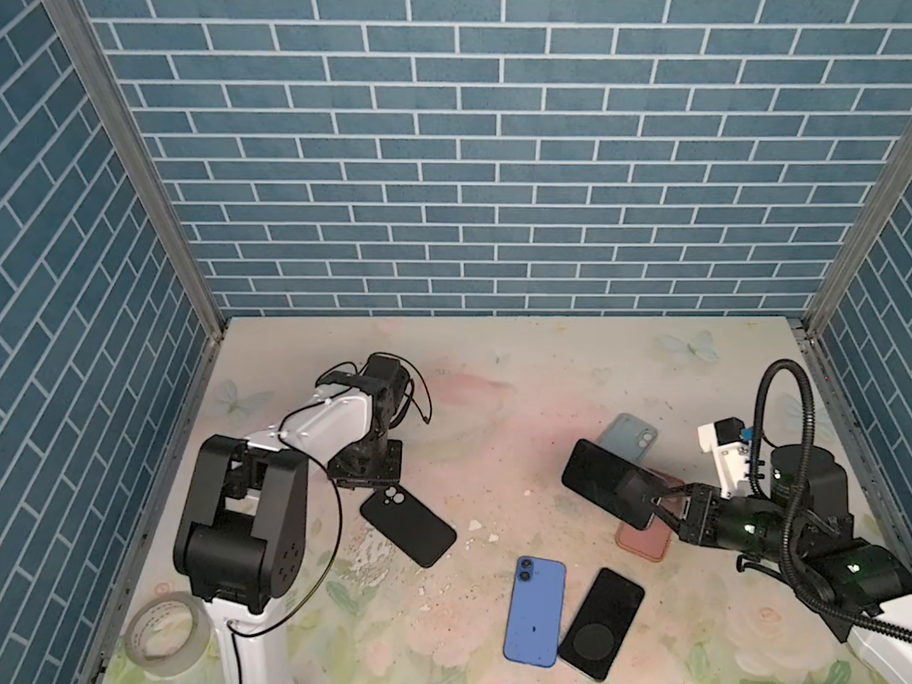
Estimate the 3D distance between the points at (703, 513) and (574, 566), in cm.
30.5
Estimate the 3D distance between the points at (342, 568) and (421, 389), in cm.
28.9
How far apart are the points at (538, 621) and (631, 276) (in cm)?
64.6
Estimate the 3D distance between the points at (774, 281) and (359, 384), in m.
0.87
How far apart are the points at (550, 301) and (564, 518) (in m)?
0.45
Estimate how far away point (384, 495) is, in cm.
99.6
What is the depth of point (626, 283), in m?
1.20
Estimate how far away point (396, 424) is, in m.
0.89
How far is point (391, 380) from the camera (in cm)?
83.8
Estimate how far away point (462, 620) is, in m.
0.87
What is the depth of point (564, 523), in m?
0.97
